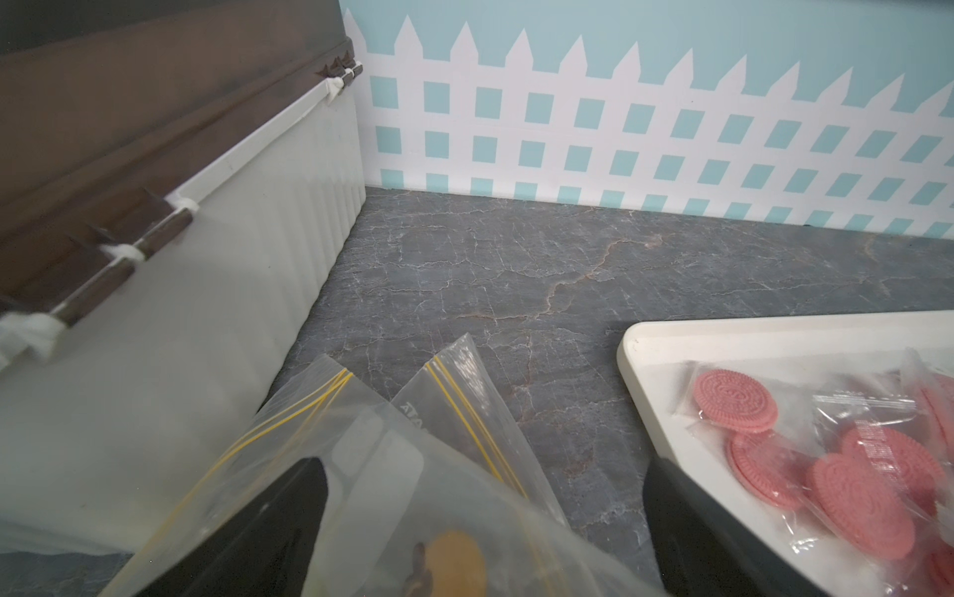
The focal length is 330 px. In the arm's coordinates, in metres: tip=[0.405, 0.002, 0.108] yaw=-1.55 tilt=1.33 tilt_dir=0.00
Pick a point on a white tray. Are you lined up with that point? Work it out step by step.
White tray: pixel (790, 349)
Spot straight below the gripper: (462, 569)
Gap right in the image ≈ 0.257 m
Gap up in the image ≈ 0.134 m
Image right, in the arm's axes = (cos(yaw), sin(yaw)) = (cos(-1.55), sin(-1.55)) = (0.021, -1.000)
Image up, in the arm's axes = (-sin(yaw), cos(yaw)) = (1.000, 0.021)
Move = gap right · image right + gap up · image up = 0.257 · (0.021, -1.000) + 0.134 · (1.000, 0.021) = (0.139, -0.254) m
Target = tip + move = (0.405, 0.002) + (0.139, -0.254) = (0.544, -0.252) m
Distance to move = √(0.139² + (-0.254)²) = 0.290 m
Lined up (within 0.02 m)? 0.290 ≥ 0.02, so no
